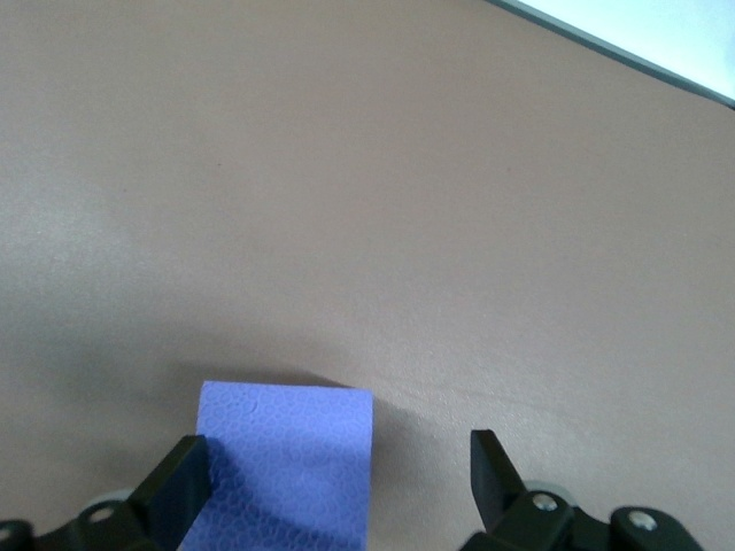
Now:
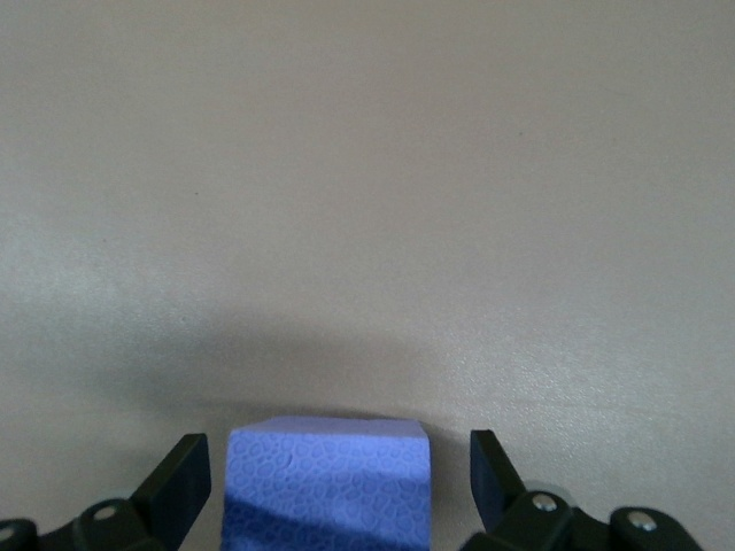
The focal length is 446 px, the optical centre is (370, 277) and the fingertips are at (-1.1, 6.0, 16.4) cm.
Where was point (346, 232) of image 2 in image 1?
[349, 224]
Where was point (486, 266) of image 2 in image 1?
[463, 275]
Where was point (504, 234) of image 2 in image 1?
[482, 251]
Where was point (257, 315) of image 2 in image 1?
[257, 284]
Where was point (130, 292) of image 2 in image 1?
[142, 242]
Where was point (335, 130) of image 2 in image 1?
[353, 133]
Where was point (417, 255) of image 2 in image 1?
[407, 255]
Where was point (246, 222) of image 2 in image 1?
[261, 198]
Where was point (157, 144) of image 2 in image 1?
[189, 112]
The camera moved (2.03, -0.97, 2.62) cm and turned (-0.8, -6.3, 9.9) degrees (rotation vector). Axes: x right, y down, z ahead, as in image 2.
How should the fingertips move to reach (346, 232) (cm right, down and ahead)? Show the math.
Same point in image 1: (349, 224)
Lens distortion: small
Without the rotation = (349, 224) rotated by (0.8, 6.3, -9.9) degrees = (388, 218)
Parallax in x = 388 - 346 = 42 px
Pixels from centre = 388 - 370 = 18 px
Depth = (focal length * move right - pixels from centre * move ahead) / parallax = (446 * 2.03 - 18 * 2.62) / 42 = (905.38 - 47.16) / 42 = 858.22 / 42 = 20.4 cm
Right of the camera = (x - centre x) * depth / focal length = (346 - 370) * 20.4 / 446 = -1.1 cm
Down from the camera = (y - centre y) * depth / focal length = (232 - 277) * 20.4 / 446 = -2.1 cm
Offset = (right, down, depth) - fingertips = (-1.1, -2.1, 20.4) - (-1.1, 6.0, 16.4) = (0.0, -8.1, 4.0) cm
Would the fingertips close on that exact spot? no
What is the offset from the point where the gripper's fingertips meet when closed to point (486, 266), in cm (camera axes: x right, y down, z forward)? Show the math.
Same point in image 1: (463, 275)
Lens distortion: small
Without the rotation = (463, 275) rotated by (0.8, 6.3, -9.9) degrees = (513, 248)
Parallax in x = 513 - 486 = 27 px
Pixels from centre = 513 - 370 = 143 px
Depth = (focal length * move right - pixels from centre * move ahead) / parallax = (446 * 2.03 - 143 * 2.62) / 27 = (905.38 - 374.66) / 27 = 530.72 / 27 = 19.7 cm
Right of the camera = (x - centre x) * depth / focal length = (486 - 370) * 19.7 / 446 = 5.1 cm
Down from the camera = (y - centre y) * depth / focal length = (266 - 277) * 19.7 / 446 = -0.5 cm
Offset = (right, down, depth) - fingertips = (5.1, -0.5, 19.7) - (-1.1, 6.0, 16.4) = (6.2, -6.5, 3.3) cm
Would the fingertips close on that exact spot? no
